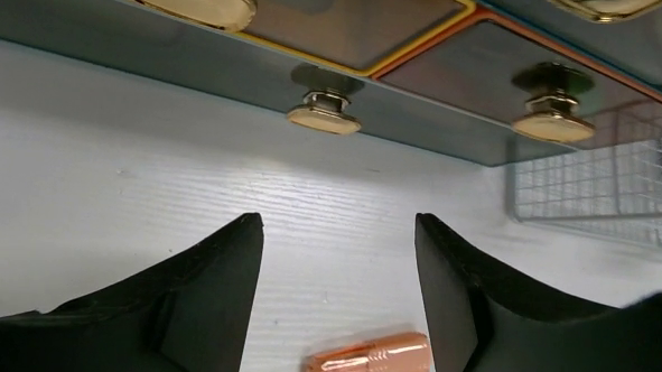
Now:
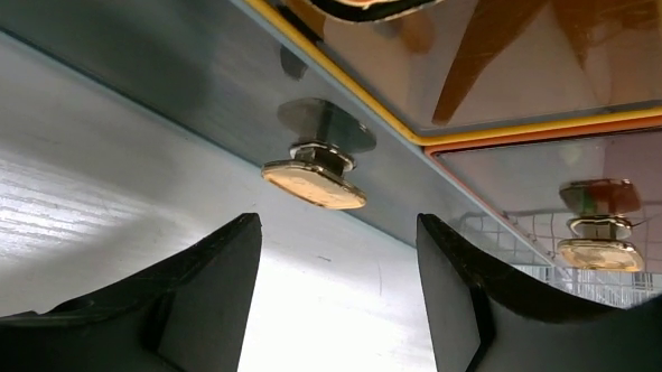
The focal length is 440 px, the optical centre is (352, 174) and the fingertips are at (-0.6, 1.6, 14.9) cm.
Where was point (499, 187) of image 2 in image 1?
[444, 88]
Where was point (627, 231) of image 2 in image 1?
[576, 106]
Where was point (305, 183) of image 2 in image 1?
[317, 120]
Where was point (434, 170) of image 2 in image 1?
[389, 90]
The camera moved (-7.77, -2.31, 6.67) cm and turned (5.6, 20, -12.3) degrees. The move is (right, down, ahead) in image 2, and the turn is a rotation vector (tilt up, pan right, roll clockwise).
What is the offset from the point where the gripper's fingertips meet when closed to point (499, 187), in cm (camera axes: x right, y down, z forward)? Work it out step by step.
In image 1: (444, 88)
Lens distortion: small
Without the rotation = (444, 88) rotated by (-5.6, -20, 12.3) degrees = (301, 138)
Parallax in x = 301 − 499 = -198 px
Pixels from centre = 301 − 352 = -51 px
Depth = (focal length × move right − pixels from centre × move ahead) / parallax = (440 × (-7.77) − (-51) × 6.67) / (-198) = (-3418.8 − (-340.17)) / (-198) = -3078.63 / (-198) = 15.5 cm
Right of the camera = (x − centre x) × depth / focal length = (499 − 352) × 15.5 / 440 = 5.2 cm
Down from the camera = (y − centre y) × depth / focal length = (187 − 174) × 15.5 / 440 = 0.5 cm
Offset = (right, down, depth) − fingertips = (5.2, 0.5, 15.5) − (-0.6, 1.6, 14.9) = (5.8, -1.1, 0.6) cm
If I closed now, would that point be between the fingertips? no
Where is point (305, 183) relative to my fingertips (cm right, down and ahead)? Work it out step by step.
In image 1: (317, 120)
Lens distortion: small
Without the rotation = (317, 120) rotated by (-5.6, -20, 12.3) degrees = (162, 136)
Parallax in x = 162 − 305 = -143 px
Pixels from centre = 162 − 352 = -190 px
Depth = (focal length × move right − pixels from centre × move ahead) / parallax = (440 × (-7.77) − (-190) × 6.67) / (-143) = (-3418.8 − (-1267.3)) / (-143) = -2151.5 / (-143) = 15.0 cm
Right of the camera = (x − centre x) × depth / focal length = (305 − 352) × 15.0 / 440 = -1.6 cm
Down from the camera = (y − centre y) × depth / focal length = (183 − 174) × 15.0 / 440 = 0.3 cm
Offset = (right, down, depth) − fingertips = (-1.6, 0.3, 15.0) − (-0.6, 1.6, 14.9) = (-1.0, -1.3, 0.1) cm
If I closed now, would that point be between the fingertips? maybe
